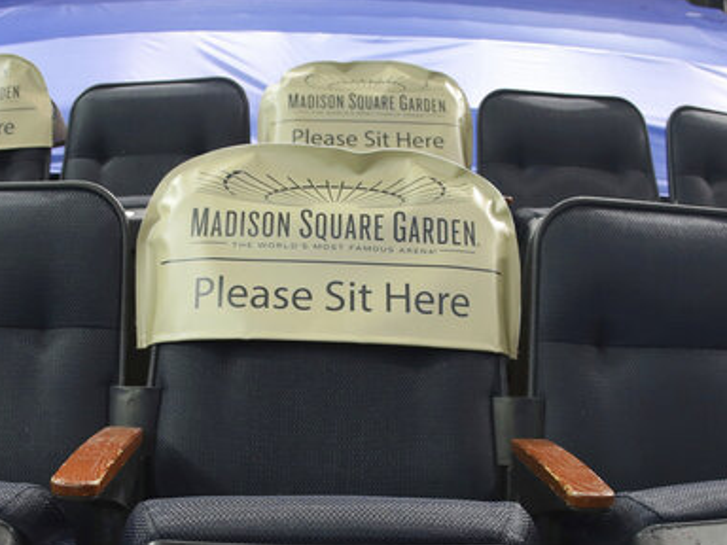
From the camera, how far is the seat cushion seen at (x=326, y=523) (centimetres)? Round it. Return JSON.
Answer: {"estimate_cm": 95}
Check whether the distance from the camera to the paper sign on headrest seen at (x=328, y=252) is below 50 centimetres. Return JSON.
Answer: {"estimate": false}
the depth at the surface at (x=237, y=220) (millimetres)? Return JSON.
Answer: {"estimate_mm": 1267}
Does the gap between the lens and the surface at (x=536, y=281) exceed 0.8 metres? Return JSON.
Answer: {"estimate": true}
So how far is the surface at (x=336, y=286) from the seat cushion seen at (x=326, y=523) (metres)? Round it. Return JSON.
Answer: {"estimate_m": 0.40}
